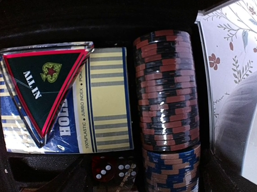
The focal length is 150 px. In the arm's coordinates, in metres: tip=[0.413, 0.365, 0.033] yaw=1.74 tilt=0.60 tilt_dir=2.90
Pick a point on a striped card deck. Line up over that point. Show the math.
Striped card deck: at (101, 107)
Going straight down, the gripper lands at: (146, 162)
Offset right in the picture ≈ -0.028 m
Offset up in the picture ≈ 0.039 m
Picture right, in the arm's axes = (cos(yaw), sin(yaw)) = (cos(1.74), sin(1.74)) = (-0.168, 0.986)
Picture up, in the arm's axes = (-sin(yaw), cos(yaw)) = (-0.986, -0.168)
Move = offset right * picture right + offset up * picture up = -0.028 * (-0.168, 0.986) + 0.039 * (-0.986, -0.168) = (-0.034, -0.034) m
Target = tip + move = (0.413, 0.365) + (-0.034, -0.034) = (0.379, 0.331) m
Length of the move = sqrt((-0.034)^2 + (-0.034)^2) = 0.048 m
Lined up before the move (within 0.02 m)? 0.048 >= 0.02, so no
